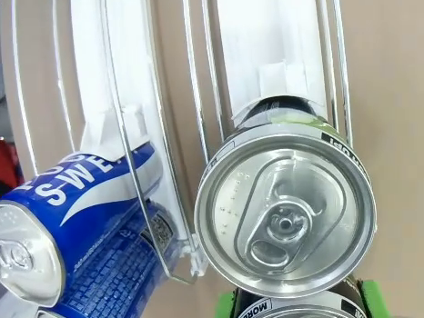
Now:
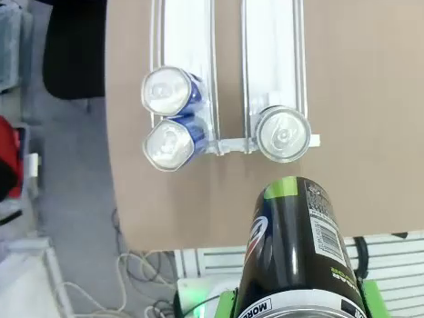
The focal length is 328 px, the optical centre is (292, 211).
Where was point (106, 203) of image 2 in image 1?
hidden
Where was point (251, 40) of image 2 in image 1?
[231, 45]
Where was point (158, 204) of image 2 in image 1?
out of view
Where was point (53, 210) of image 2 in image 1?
hidden
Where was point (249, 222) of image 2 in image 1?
out of view
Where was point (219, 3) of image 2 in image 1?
out of view
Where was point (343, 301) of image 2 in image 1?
on the gripper
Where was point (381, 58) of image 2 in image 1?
out of view
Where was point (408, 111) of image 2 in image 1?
out of view
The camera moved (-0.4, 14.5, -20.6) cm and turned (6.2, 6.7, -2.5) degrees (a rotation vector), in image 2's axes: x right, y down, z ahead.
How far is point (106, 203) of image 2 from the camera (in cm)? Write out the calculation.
Same point in image 1: hidden, so can't triangulate
Depth by eye ≈ 132.3 cm
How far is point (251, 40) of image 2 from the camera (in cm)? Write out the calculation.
Same point in image 1: (231, 45)
Lens distortion: too large to triangulate
Depth by eye ≈ 40.9 cm
